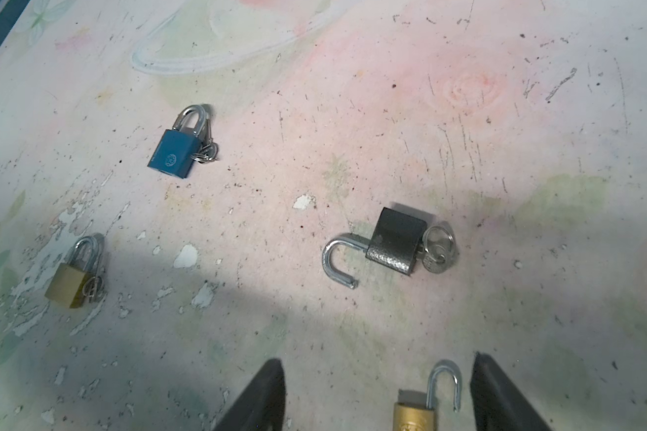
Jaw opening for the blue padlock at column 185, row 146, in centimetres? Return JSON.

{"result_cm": 5.0}

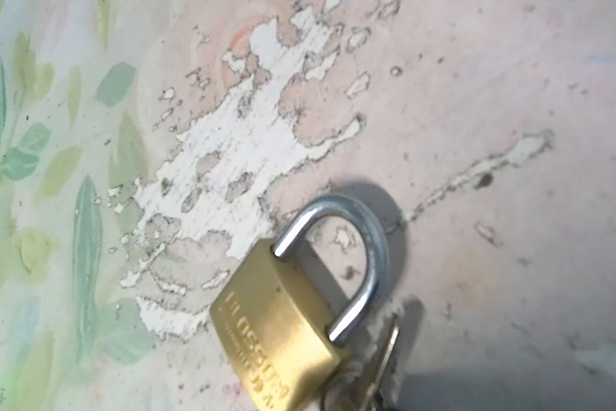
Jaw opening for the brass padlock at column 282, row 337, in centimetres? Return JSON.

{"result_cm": 3.1}

